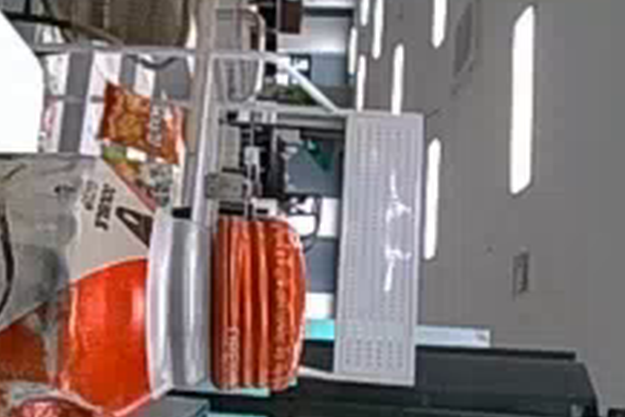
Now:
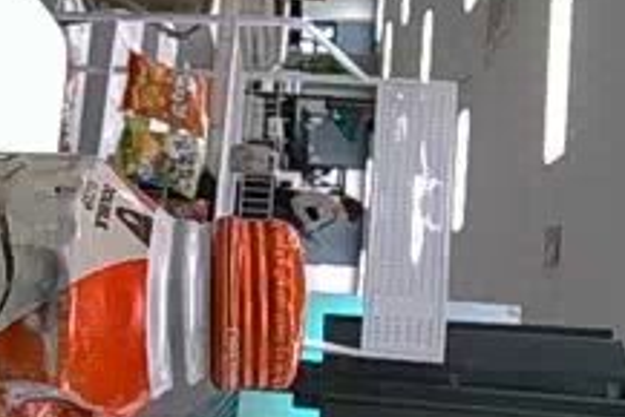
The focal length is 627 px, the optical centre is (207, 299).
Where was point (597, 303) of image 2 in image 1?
[564, 328]
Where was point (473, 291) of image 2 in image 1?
[443, 316]
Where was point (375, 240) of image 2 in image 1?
[348, 266]
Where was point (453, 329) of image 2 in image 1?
[422, 352]
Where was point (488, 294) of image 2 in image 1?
[457, 319]
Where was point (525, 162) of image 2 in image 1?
[493, 191]
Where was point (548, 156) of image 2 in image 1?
[515, 186]
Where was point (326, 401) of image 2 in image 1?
out of view
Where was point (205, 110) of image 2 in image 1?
[181, 139]
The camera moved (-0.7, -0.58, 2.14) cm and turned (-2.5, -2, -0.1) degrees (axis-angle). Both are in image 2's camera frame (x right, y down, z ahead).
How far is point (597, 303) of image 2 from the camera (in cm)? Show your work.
Match in image 1: (564, 328)
Lens distortion: small
Without the rotation = (564, 328) rotated by (2.5, 2, 0.1) degrees = (593, 302)
Shift in x = 593 - 597 = -4 px, too small to triangulate
Estimated depth: about 336.3 cm
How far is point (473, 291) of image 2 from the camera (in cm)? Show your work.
Match in image 1: (443, 316)
Lens distortion: small
Without the rotation = (443, 316) rotated by (2.5, 2, 0.1) degrees = (468, 289)
Shift in x = 468 - 473 = -5 px, too small to triangulate
Estimated depth: about 544.7 cm
